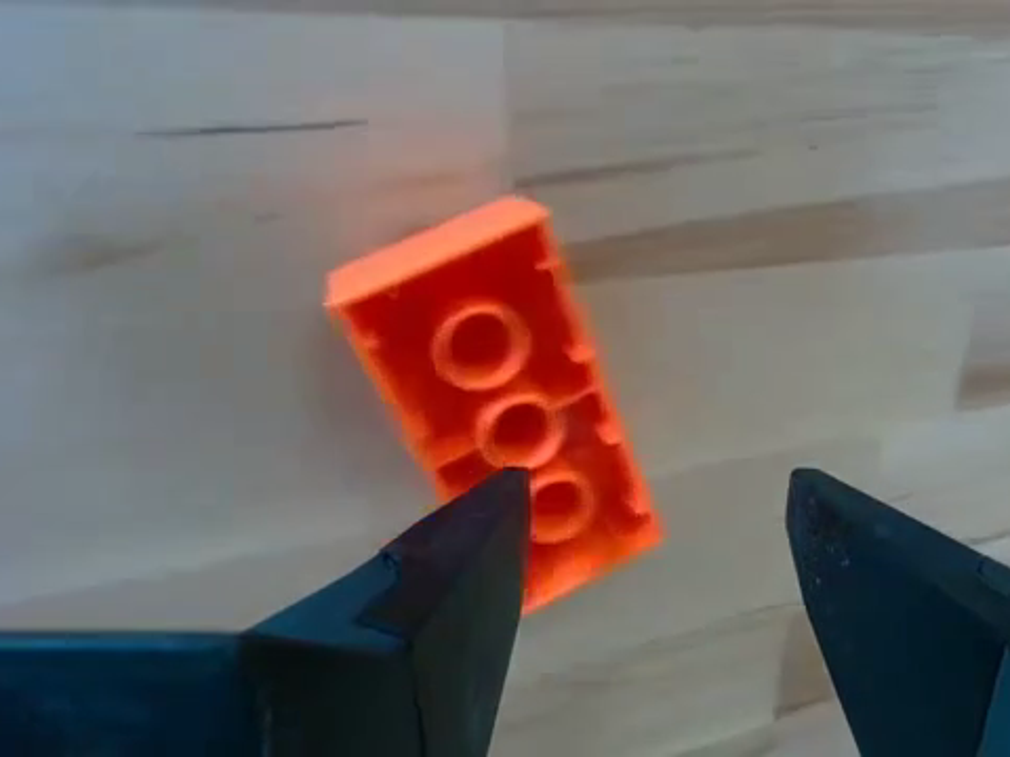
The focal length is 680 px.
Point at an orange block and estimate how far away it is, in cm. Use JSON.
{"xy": [482, 390], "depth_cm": 10.4}
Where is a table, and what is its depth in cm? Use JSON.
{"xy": [182, 251], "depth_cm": 10.1}
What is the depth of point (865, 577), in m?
0.082
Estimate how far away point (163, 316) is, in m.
0.104
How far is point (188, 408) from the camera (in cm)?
11.0
